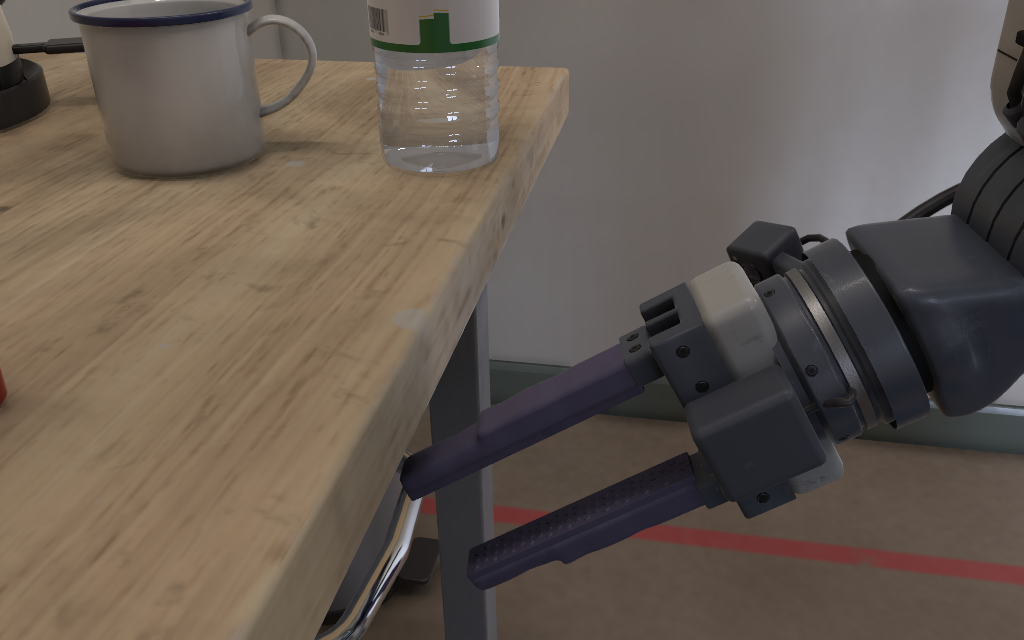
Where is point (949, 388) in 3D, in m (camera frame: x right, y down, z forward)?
(0.145, 0.023, 0.290)

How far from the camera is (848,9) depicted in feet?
4.482

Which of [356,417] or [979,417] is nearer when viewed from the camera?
[356,417]

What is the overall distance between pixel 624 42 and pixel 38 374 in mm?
1308

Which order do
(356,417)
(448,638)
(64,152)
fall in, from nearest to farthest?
(356,417)
(64,152)
(448,638)

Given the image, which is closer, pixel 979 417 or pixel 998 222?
pixel 998 222

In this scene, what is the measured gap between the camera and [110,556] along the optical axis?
0.210m

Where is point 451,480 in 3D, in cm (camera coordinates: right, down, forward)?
(-2.3, 6.1, 33.2)

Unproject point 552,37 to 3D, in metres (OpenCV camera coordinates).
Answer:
(0.068, -0.475, 1.470)

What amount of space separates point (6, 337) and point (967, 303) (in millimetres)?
321

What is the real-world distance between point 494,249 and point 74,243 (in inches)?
7.41

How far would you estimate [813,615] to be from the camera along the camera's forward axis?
4.337 ft

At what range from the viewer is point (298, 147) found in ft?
1.625

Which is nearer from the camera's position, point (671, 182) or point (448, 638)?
point (448, 638)

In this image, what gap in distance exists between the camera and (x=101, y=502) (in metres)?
0.228

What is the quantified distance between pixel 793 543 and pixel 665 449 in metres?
0.313

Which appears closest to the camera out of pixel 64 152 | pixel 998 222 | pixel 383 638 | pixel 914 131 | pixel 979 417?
pixel 998 222

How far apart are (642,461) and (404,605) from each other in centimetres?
54.3

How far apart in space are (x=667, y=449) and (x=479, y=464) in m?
1.408

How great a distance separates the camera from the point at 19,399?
0.888 feet

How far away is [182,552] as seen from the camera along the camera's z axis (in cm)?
21.1

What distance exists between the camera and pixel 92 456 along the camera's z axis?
24.5cm

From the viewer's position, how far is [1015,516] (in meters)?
1.510
